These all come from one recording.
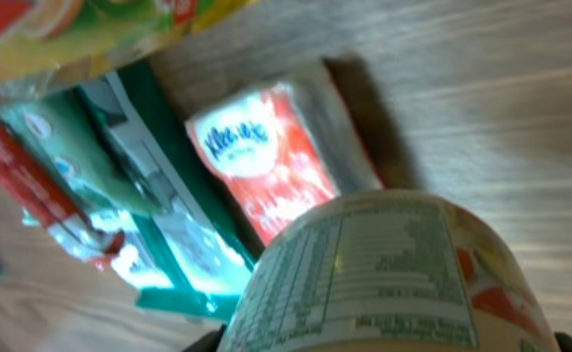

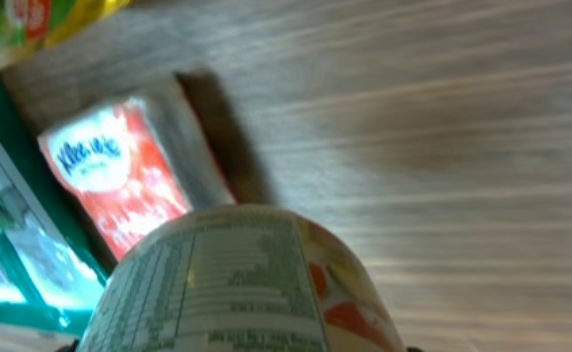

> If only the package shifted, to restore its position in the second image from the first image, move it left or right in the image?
left
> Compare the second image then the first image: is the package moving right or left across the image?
right
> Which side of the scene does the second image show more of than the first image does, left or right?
right
